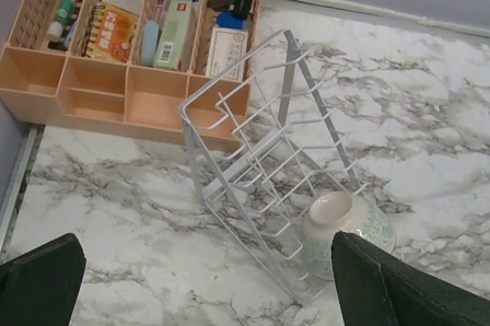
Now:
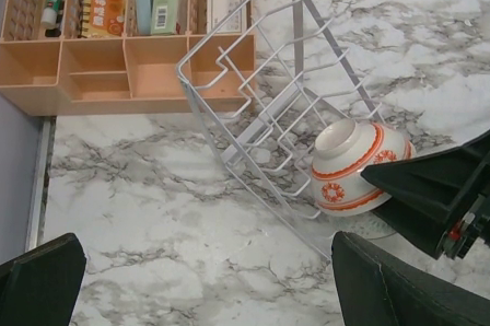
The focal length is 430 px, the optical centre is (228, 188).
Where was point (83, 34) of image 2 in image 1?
[87, 53]
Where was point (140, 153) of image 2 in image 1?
[122, 175]
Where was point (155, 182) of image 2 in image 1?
[133, 205]
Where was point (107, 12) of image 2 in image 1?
[114, 37]
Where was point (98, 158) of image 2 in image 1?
[81, 173]
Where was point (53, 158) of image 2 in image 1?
[34, 165]
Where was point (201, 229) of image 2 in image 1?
[171, 257]
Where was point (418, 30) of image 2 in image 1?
[394, 106]
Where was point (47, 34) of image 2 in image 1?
[50, 46]
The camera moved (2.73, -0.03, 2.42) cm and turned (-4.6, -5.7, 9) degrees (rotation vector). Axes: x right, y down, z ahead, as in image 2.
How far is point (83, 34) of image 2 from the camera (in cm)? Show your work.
Match in image 1: (87, 53)
Lens distortion: small
Without the rotation = (87, 53) rotated by (4.6, 5.7, -9) degrees = (108, 39)
Disparity in x = 108 − 83 = 25 px
Pixels from centre = 108 − 228 = -120 px
Depth = (focal length × move right − pixels from centre × move ahead) ÷ disparity = (430 × 2.73 − (-120) × 2.42) ÷ 25 = (1173.9 − (-290.4)) ÷ 25 = 1464.3 ÷ 25 = 58.6 cm
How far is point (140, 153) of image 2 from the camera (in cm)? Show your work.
Match in image 1: (122, 175)
Lens distortion: small
Without the rotation = (122, 175) rotated by (4.6, 5.7, -9) degrees = (163, 154)
Disparity in x = 163 − 140 = 23 px
Pixels from centre = 163 − 228 = -65 px
Depth = (focal length × move right − pixels from centre × move ahead) ÷ disparity = (430 × 2.73 − (-65) × 2.42) ÷ 23 = (1173.9 − (-157.3)) ÷ 23 = 1331.2 ÷ 23 = 57.9 cm
